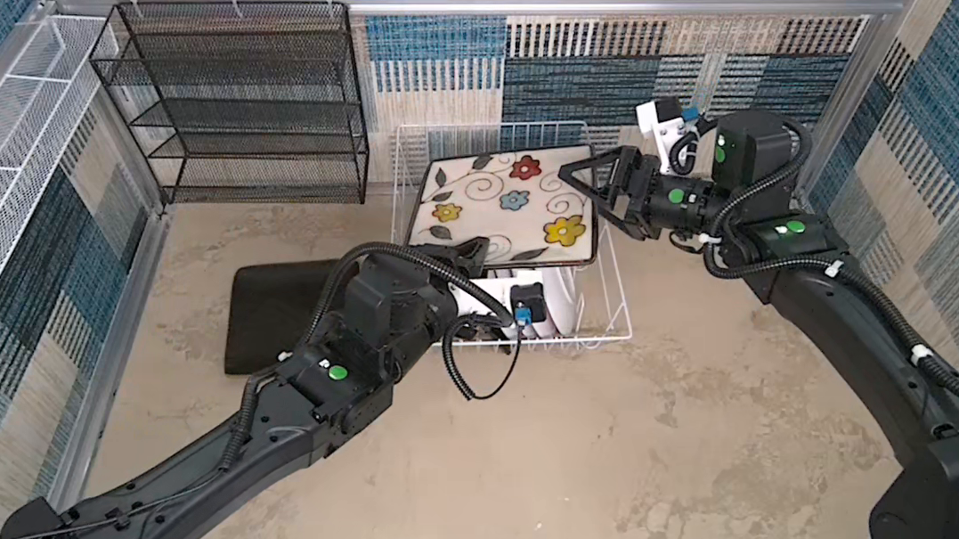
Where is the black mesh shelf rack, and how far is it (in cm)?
(225, 102), 112.5 cm
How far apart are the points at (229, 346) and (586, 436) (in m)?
0.531
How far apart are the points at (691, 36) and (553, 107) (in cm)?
23.9
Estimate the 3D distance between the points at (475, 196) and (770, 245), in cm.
34.0
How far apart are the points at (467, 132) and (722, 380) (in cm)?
57.6
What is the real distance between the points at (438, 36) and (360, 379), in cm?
64.2
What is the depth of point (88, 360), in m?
1.048
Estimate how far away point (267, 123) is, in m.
1.162
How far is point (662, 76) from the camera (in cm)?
110.9
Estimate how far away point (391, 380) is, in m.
0.577
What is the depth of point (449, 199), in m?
0.819
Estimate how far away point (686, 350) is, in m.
1.017
